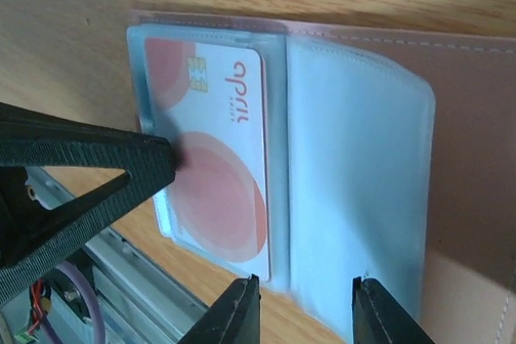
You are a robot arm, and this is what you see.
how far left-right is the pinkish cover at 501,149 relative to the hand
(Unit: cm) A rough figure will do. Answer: 5 to the right
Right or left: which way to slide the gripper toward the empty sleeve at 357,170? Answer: right
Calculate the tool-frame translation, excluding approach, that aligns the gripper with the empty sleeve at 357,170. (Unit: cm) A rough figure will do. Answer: 1 to the right; 2 up
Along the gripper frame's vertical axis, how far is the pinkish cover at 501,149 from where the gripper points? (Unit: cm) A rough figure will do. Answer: 3 up
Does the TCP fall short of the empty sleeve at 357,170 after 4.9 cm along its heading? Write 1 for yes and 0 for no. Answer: 0
